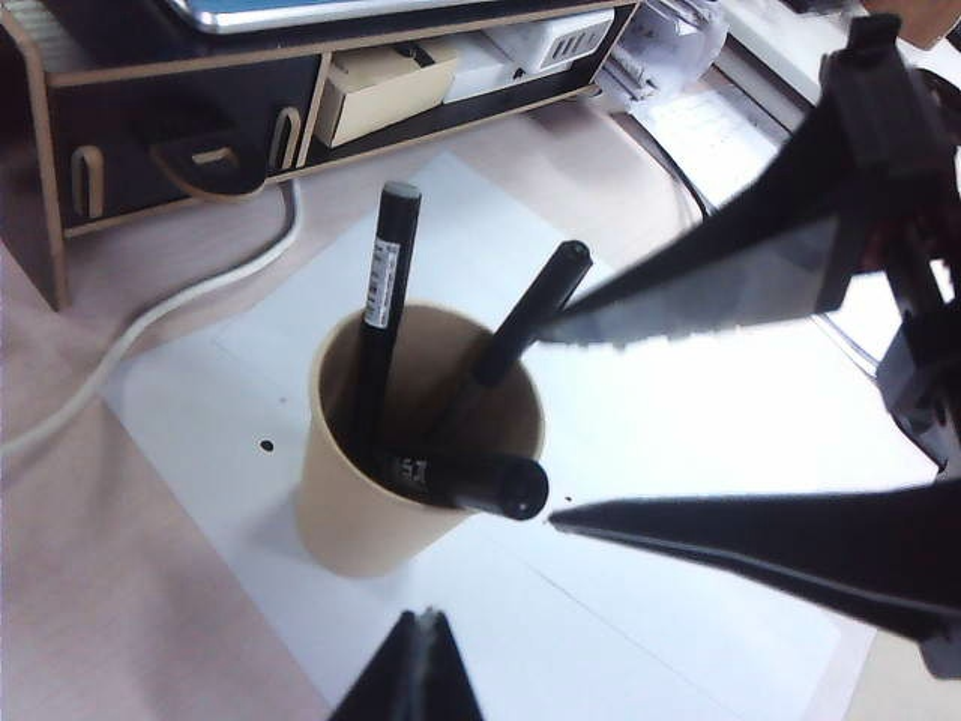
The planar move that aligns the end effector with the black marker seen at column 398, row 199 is 1.9cm left and 2.6cm up.
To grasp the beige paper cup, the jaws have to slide left.
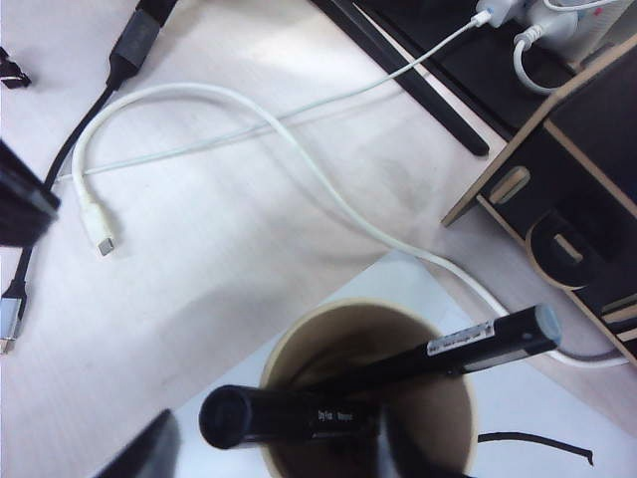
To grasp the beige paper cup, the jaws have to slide right.
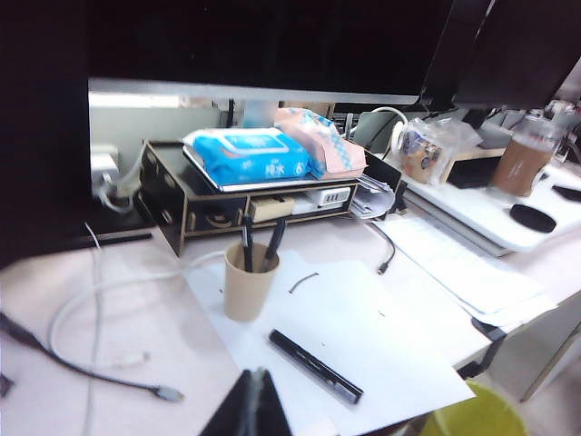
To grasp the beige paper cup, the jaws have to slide left.
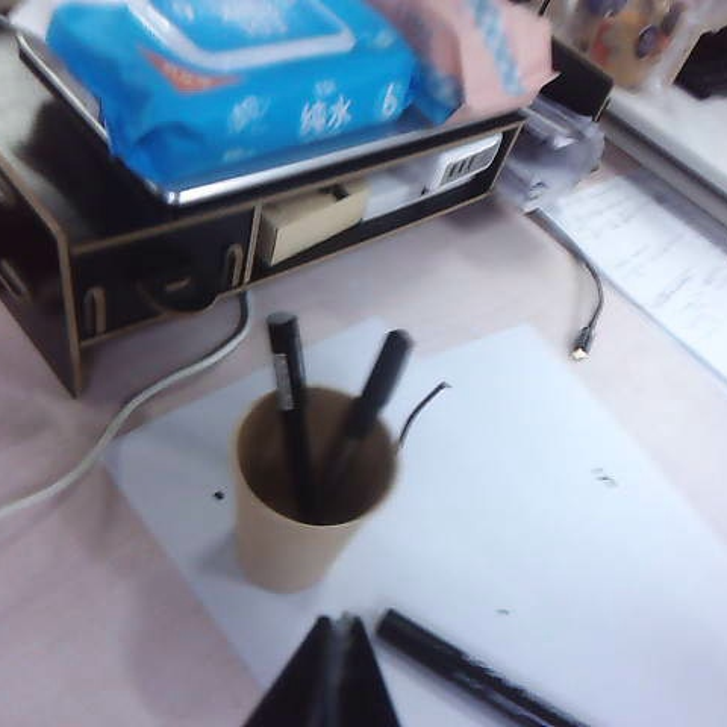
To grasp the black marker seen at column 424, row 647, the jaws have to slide right.
